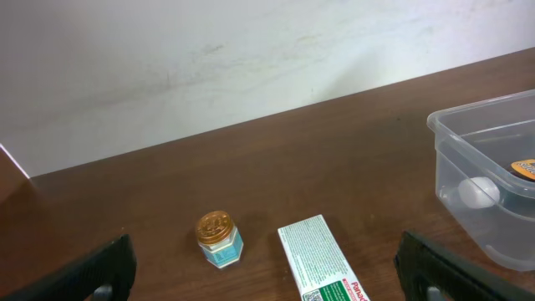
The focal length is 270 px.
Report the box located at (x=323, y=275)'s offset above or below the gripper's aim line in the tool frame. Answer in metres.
The up/down move of the end effector in its own frame that lines it up with the box located at (x=323, y=275) is 0.122 metres down.
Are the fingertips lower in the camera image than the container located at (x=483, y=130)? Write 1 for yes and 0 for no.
1.
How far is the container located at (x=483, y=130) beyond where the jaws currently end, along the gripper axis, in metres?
Around 0.190 metres to go.
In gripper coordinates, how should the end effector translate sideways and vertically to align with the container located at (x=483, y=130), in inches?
The sideways and vertical offset from the gripper's axis to the container located at (x=483, y=130) is 8.8 inches right and 1.2 inches down.
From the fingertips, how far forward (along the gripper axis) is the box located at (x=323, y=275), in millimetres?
88 millimetres or so.
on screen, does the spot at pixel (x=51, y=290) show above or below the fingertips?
The spot at pixel (x=51, y=290) appears below the fingertips in the image.
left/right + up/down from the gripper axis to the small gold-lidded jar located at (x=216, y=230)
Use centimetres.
It's 5.3 centimetres left and 12.4 centimetres down in the gripper's frame.
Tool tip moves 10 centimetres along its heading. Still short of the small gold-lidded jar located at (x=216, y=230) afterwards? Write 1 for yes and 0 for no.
1
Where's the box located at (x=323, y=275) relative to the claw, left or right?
Right!
